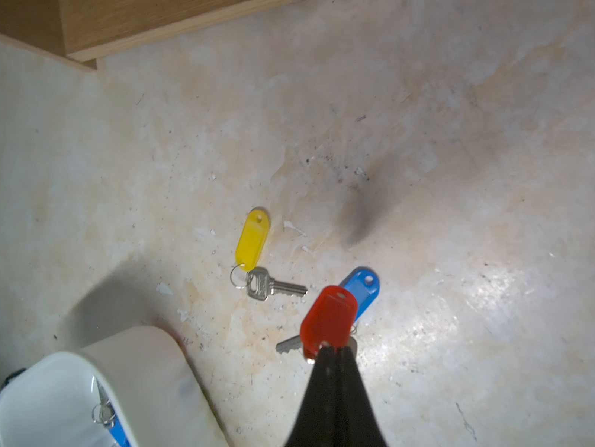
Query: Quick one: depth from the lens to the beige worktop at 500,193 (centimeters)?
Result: around 13.9 centimeters
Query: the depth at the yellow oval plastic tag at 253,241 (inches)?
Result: around 8.1 inches
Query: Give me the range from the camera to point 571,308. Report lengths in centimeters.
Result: around 13.2 centimeters
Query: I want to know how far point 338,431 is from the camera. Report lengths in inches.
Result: around 2.6 inches
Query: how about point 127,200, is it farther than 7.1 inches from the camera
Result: yes
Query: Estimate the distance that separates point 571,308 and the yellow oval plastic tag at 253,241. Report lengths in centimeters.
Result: around 21.2 centimeters
